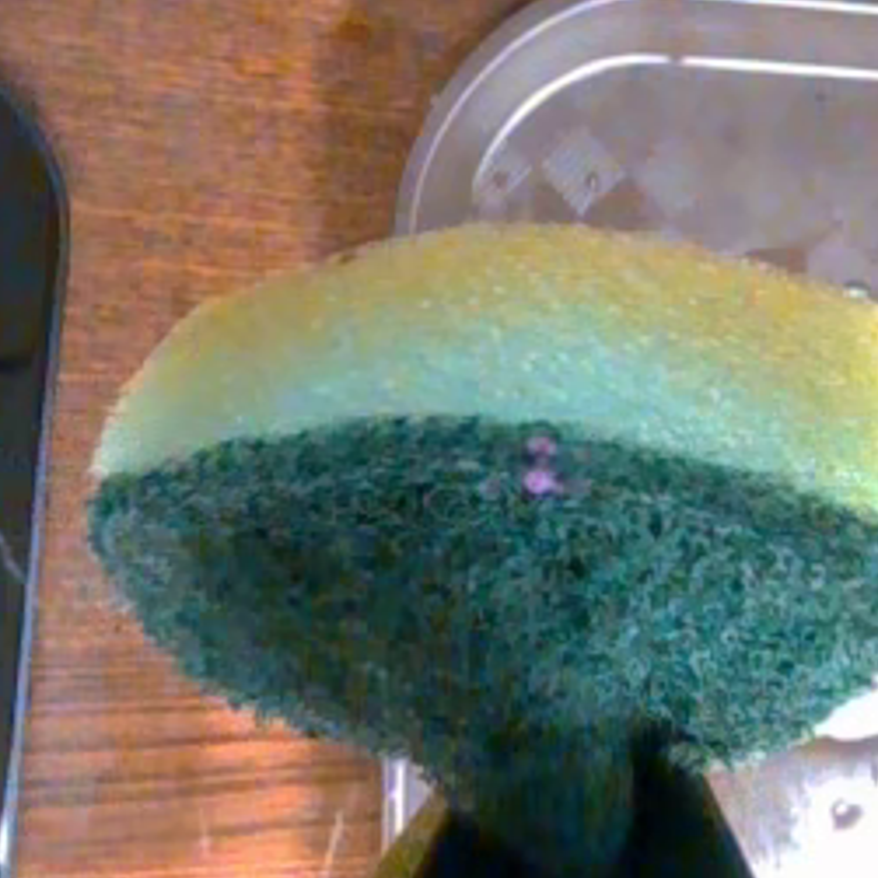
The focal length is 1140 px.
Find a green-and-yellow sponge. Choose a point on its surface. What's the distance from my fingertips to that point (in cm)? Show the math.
Where the fingertips would meet: at (584, 779), depth ≈ 9.5 cm
Green-and-yellow sponge: at (526, 498), depth ≈ 6.7 cm
Forward = object depth - fingertip depth = 6.7 - 9.5 = -2.8 cm
Right of the fingertips ≈ -0.3 cm
Down from the fingertips ≈ -2.7 cm
Distance = sqrt(forward^2 + right^2 + down^2) = sqrt((-2.8)^2 + (-0.3)^2 + (-2.7)^2) = 3.9 cm
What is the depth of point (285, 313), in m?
0.069
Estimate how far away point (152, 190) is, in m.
0.198
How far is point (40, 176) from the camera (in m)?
0.192
